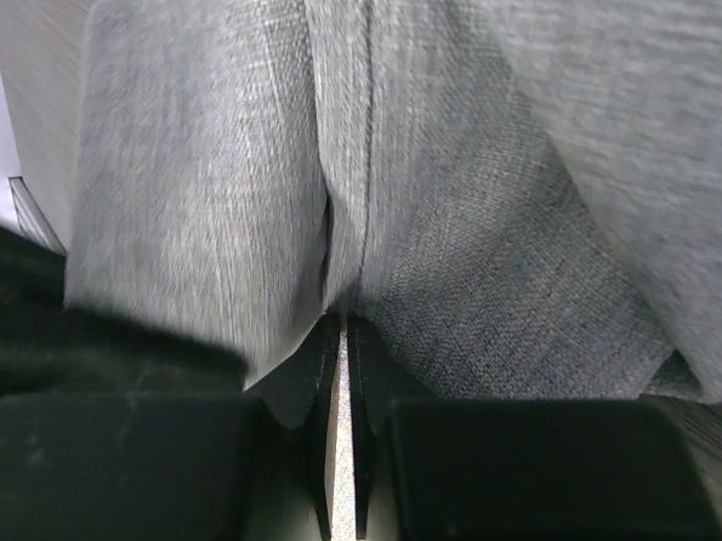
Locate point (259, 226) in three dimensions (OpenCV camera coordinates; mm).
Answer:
(-27, -12, 124)

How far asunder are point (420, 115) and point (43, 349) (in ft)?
0.29

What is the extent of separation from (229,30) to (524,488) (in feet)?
0.38

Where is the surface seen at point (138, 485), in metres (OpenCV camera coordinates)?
(-0.015, 0.014, 0.031)

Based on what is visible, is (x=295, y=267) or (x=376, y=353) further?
(x=295, y=267)

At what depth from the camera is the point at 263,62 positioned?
11.1 cm

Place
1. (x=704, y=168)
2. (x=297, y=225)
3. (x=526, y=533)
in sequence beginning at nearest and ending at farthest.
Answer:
1. (x=526, y=533)
2. (x=704, y=168)
3. (x=297, y=225)

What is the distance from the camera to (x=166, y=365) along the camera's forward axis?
0.361 feet

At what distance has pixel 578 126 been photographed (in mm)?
80

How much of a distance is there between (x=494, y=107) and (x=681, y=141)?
0.03 meters

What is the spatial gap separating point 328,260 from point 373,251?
1.8cm

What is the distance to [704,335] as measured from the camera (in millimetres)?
78

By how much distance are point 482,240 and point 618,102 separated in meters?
0.04

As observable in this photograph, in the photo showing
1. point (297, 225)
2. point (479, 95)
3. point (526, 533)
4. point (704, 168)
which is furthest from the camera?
point (297, 225)

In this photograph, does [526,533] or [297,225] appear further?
[297,225]

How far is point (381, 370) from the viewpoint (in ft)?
0.32

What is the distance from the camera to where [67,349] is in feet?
0.31

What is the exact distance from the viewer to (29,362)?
3.52 inches

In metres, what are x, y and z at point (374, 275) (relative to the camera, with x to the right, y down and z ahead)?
(0.003, 0.001, 0.124)

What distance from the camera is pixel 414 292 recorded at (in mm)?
117

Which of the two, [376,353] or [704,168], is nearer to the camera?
[704,168]

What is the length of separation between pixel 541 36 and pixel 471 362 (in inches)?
2.69

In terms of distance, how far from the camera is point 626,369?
0.292 feet
